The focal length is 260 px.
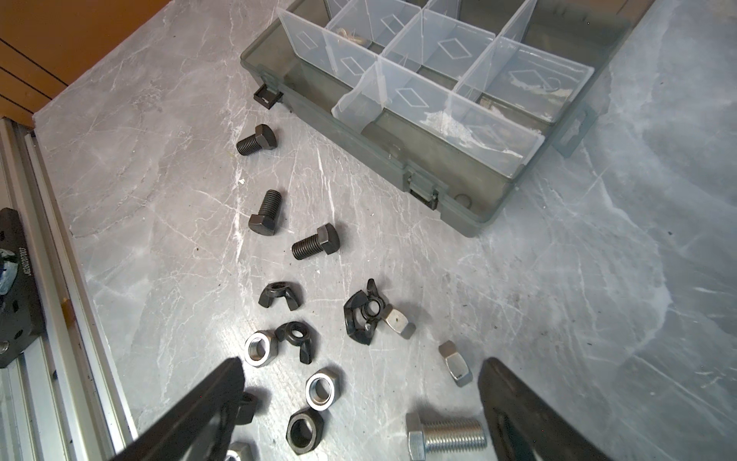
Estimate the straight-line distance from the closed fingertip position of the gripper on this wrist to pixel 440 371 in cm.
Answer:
12.6

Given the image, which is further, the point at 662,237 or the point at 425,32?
the point at 425,32

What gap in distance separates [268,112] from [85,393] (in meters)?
0.330

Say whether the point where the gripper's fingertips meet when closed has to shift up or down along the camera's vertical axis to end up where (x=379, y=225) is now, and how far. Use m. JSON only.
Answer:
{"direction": "up", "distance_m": 0.049}

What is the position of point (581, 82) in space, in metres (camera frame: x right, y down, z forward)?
(0.162, -0.096, 0.188)

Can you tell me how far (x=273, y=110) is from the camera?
1.027ft

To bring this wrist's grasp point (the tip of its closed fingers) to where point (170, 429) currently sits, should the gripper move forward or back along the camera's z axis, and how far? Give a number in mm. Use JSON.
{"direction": "back", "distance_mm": 31}

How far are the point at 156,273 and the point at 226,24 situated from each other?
1.163ft

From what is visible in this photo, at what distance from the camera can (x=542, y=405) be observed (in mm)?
68

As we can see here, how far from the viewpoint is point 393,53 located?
0.235m

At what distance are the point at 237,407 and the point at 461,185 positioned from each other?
216 millimetres

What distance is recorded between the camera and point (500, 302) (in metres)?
0.198

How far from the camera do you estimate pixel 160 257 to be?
0.278m

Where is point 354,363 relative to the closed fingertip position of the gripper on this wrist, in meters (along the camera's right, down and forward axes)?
(-0.003, 0.054, 0.111)

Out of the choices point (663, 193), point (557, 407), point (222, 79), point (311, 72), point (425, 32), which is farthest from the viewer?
point (222, 79)

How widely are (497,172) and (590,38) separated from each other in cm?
13.1

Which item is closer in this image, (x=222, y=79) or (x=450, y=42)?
(x=450, y=42)

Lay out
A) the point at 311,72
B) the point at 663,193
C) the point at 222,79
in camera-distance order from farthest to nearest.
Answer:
1. the point at 222,79
2. the point at 311,72
3. the point at 663,193

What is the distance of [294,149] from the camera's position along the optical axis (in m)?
0.287

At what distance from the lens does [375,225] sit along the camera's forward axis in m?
0.239

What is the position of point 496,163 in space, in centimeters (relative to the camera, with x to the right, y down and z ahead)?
(11.4, -4.7, 21.6)

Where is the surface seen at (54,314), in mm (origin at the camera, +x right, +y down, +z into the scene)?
(-338, 95, 286)

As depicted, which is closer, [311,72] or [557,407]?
[557,407]

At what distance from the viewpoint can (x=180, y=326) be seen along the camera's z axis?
9.71 inches

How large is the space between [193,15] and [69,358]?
47.4cm

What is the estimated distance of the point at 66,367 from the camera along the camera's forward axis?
10.32 inches

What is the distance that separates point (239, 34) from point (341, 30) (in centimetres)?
20.4
